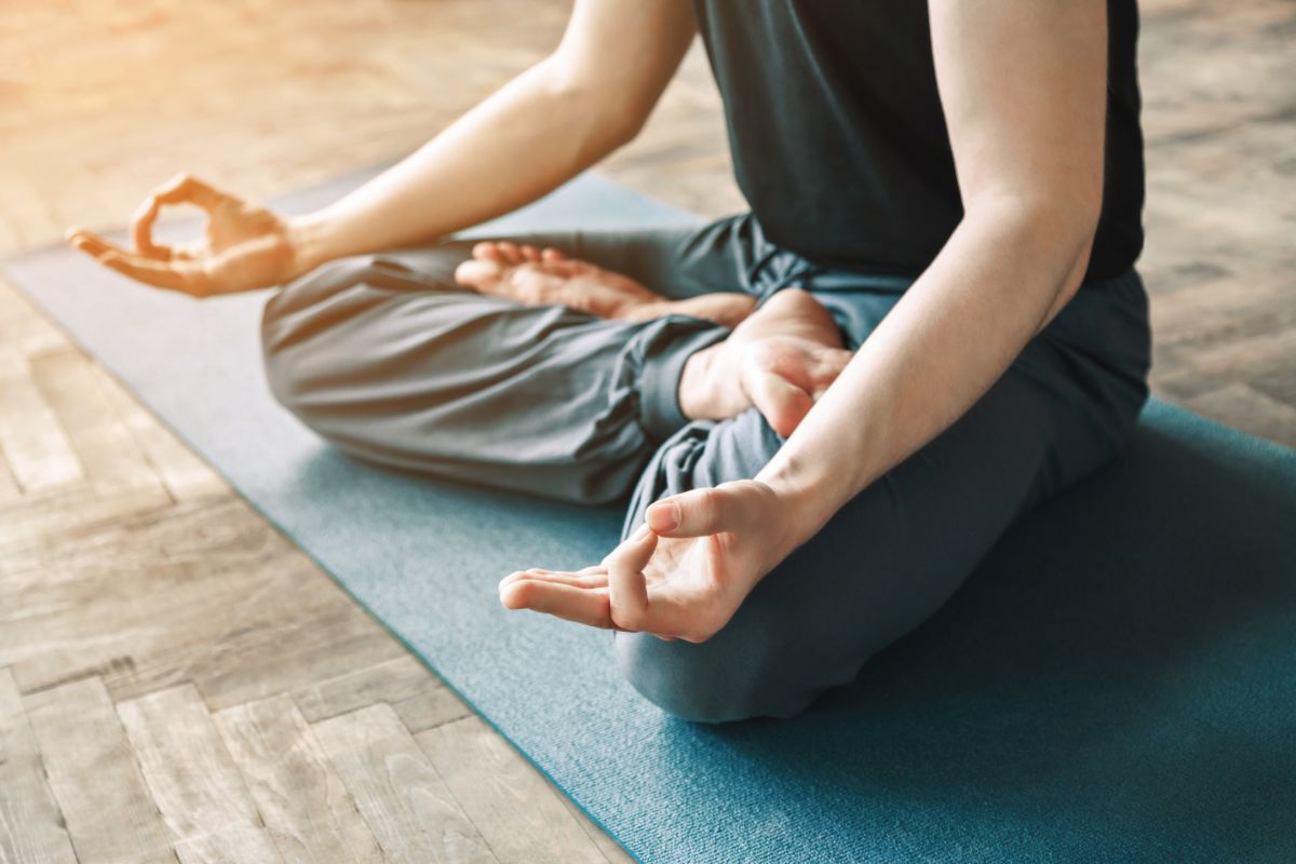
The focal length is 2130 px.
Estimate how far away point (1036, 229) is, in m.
1.260
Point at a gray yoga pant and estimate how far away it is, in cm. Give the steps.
Pixel: (646, 448)
Opposite edges: (270, 351), (1112, 455)
Span in pixels = sqrt((1112 - 270)**2 + (455 - 351)**2) = 848 px
Actual span ~ 60.0 cm
Distance from the camera = focal length * actual span / span in pixels = 2130 * 60.0 / 848 = 150.7 cm
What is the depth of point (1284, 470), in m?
1.556
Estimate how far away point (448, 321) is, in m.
1.587
